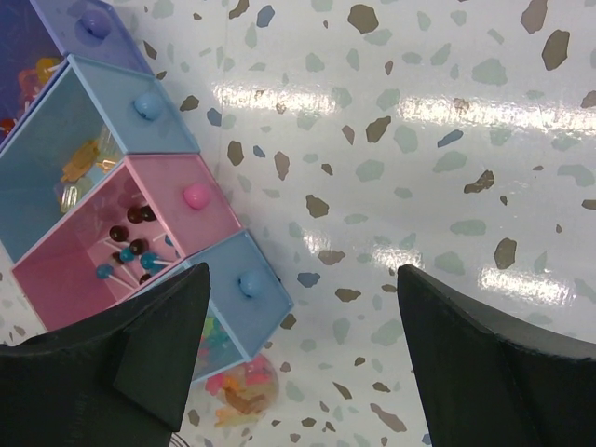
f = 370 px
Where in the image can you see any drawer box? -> 215,234
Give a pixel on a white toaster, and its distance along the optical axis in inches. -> I'd need a view that shows the white toaster, and this one doesn't.
